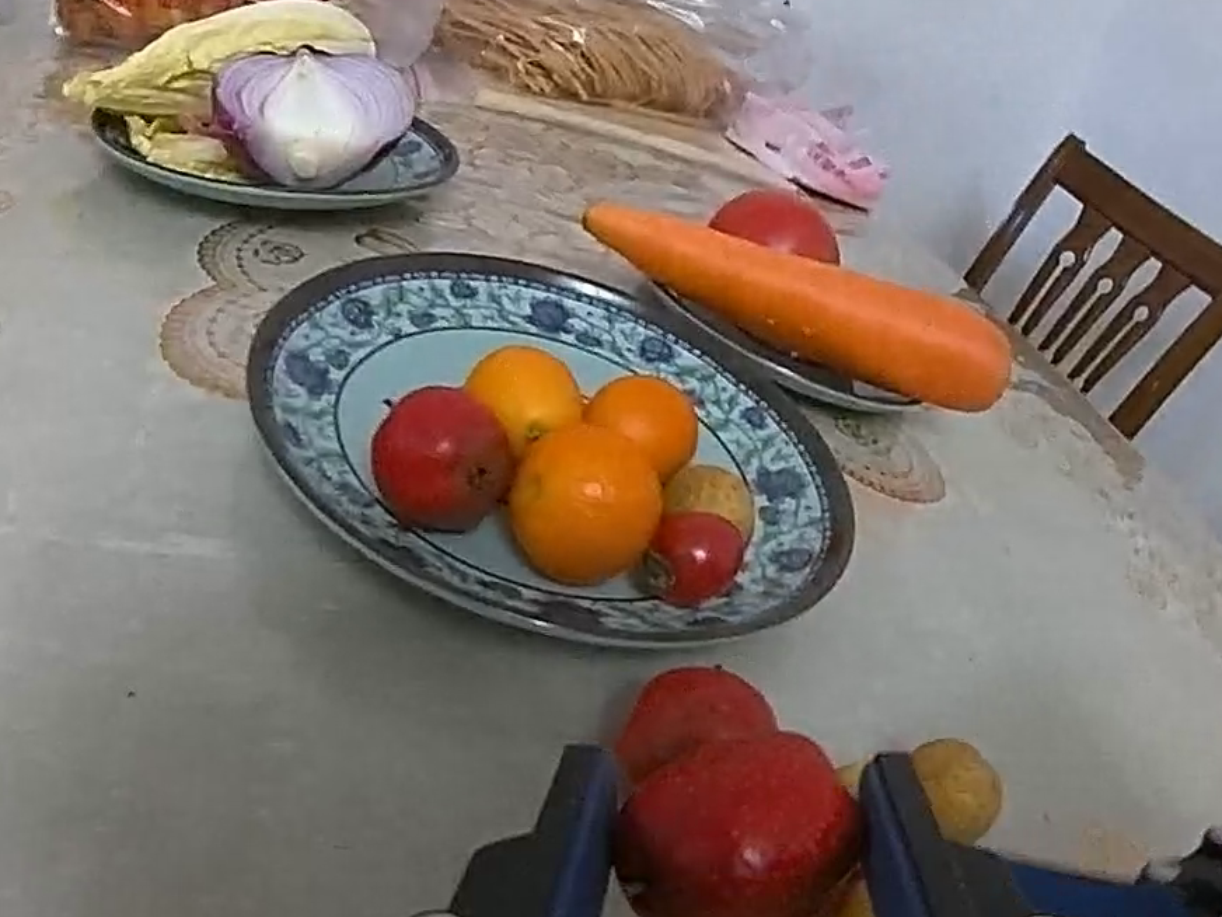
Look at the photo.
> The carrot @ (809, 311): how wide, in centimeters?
3.8
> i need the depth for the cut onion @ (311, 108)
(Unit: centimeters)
27.0
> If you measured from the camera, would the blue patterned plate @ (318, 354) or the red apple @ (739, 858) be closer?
red apple
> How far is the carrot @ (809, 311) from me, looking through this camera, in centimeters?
32.3
